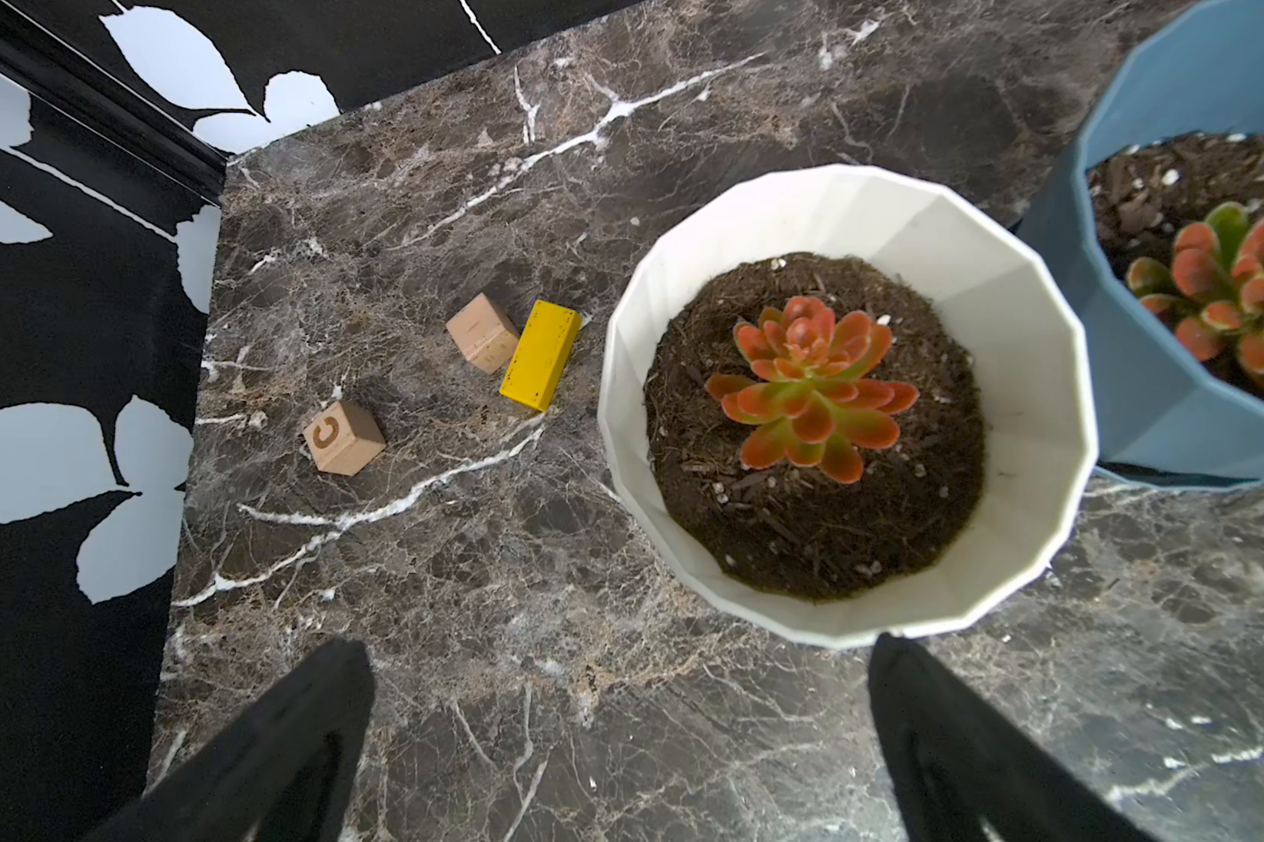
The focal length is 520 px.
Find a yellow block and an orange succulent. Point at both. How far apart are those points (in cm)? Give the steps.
Yellow block: pixel (549, 331), depth ~ 31.0 cm
Orange succulent: pixel (816, 408), depth ~ 17.1 cm
Gap across the image ~ 11.1 cm
Depth gap = 31.0 - 17.1 = 13.9 cm
Total distance = sqrt(gap across the image**2 + depth gap**2) = sqrt(11.1**2 + 13.9**2) = 17.8 cm
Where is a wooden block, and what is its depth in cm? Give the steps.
Location: (345, 440)
Edge pixels: (323, 411), (362, 466)
Size in the image = sqrt((362 - 323)**2 + (466 - 411)**2) = 67 px
True size ~ 3.9 cm
Distance from the camera = focal length * true size / size in the image = 520 * 3.9 / 67 = 30.3 cm
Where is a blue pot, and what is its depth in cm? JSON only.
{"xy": [1200, 430], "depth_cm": 14.7}
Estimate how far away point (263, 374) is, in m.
0.379
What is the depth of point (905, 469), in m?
0.178
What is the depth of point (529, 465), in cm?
30.5
